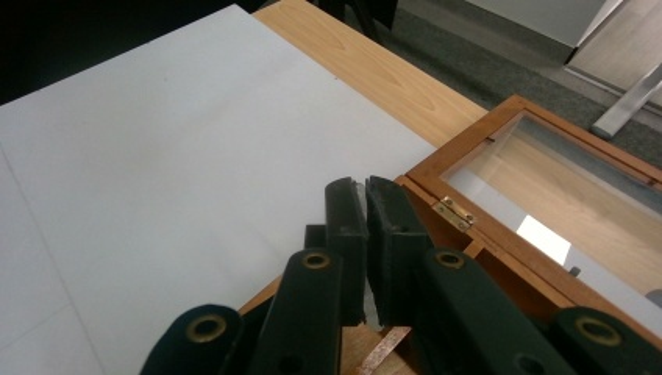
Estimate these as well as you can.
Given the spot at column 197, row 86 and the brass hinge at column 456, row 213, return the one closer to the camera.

The brass hinge at column 456, row 213.

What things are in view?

A black gripper, an open wooden box with a clear lid, a large white sheet, a wooden table and a grey carpet are in view.

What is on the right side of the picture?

A wooden box with a clear lid

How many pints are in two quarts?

Four pints

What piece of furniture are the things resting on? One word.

Table

